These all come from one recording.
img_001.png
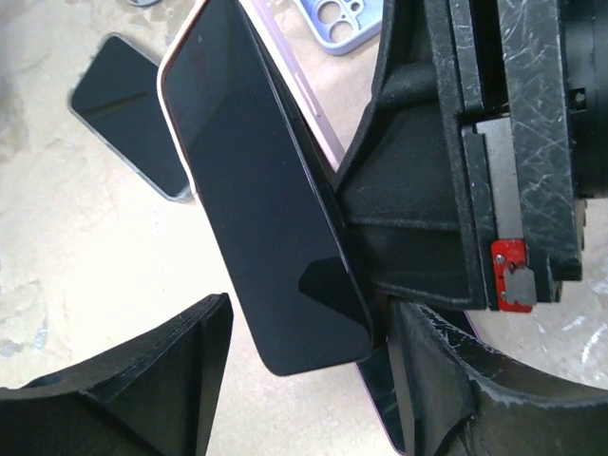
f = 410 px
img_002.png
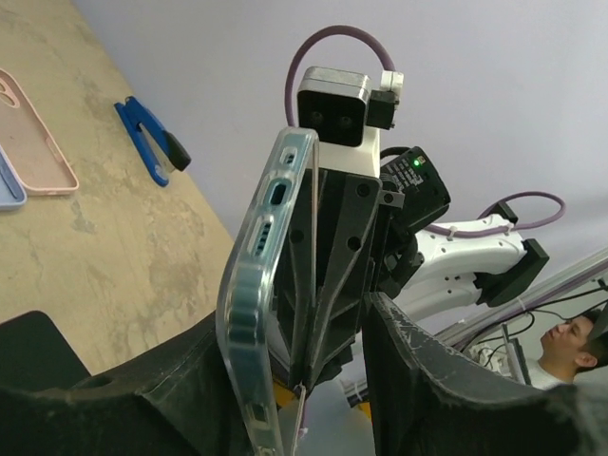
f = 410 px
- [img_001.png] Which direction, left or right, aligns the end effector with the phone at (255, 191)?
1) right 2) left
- 2) left
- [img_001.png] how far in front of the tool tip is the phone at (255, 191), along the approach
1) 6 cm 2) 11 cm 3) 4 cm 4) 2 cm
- 3) 4 cm
